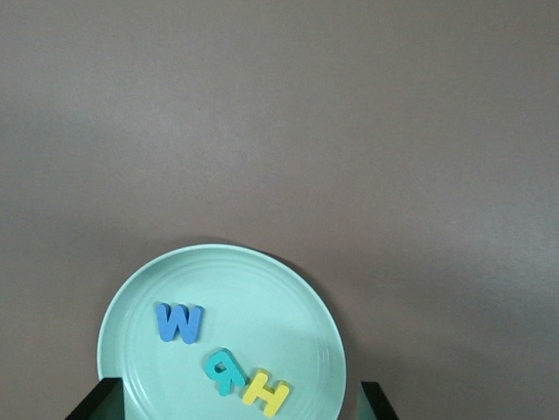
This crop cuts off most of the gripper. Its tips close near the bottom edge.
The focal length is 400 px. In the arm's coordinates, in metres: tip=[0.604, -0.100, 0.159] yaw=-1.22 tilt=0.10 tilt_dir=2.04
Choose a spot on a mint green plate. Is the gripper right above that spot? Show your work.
Mint green plate: at (265, 313)
Where the gripper would land: (274, 307)
Gap right in the image ~ -0.007 m
Gap up in the image ~ -0.005 m
Image right, in the arm's axes = (cos(yaw), sin(yaw)) = (cos(-1.22), sin(-1.22)) = (0.344, -0.939)
Image up, in the arm's axes = (-sin(yaw), cos(yaw)) = (0.939, 0.344)
Move = gap right * image right + gap up * image up = -0.007 * (0.344, -0.939) + (-0.005) * (0.939, 0.344) = (-0.007, 0.005) m
Target = tip + move = (0.604, -0.100) + (-0.007, 0.005) = (0.597, -0.095) m
Length of the move = sqrt((-0.007)**2 + 0.005**2) = 0.009 m
Lined up (within 0.02 m)? 0.009 < 0.02, so yes
